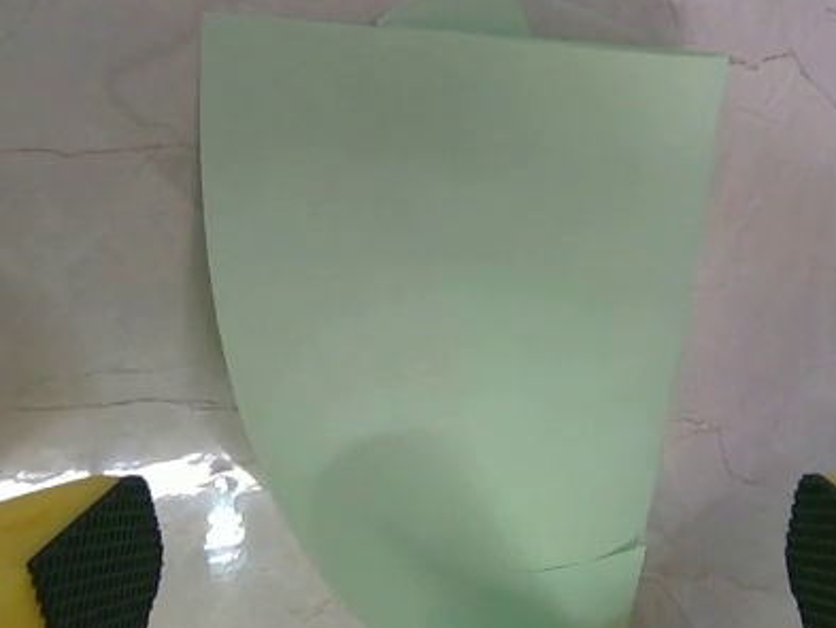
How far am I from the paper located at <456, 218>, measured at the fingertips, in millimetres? 52 millimetres in a straight line.
